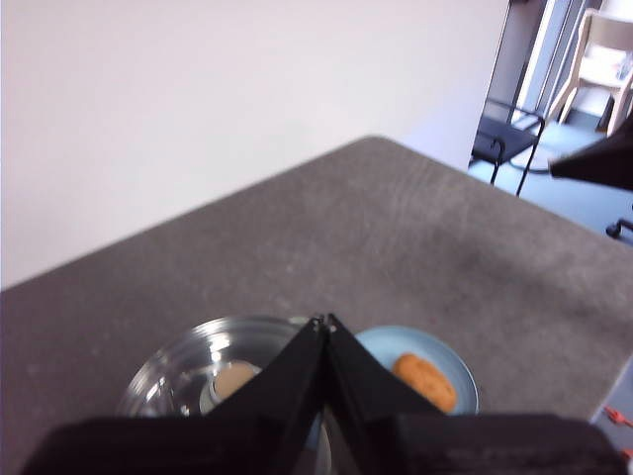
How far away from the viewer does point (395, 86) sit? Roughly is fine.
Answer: 49 inches
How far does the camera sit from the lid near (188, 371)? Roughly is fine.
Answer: 20 inches
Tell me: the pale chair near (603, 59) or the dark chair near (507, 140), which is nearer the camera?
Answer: The dark chair
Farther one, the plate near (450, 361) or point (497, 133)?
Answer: Point (497, 133)
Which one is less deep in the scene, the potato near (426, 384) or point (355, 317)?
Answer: The potato near (426, 384)
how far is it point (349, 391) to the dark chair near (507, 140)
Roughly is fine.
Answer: 86 inches
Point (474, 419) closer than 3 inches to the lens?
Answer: Yep
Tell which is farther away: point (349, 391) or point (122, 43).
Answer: Point (122, 43)
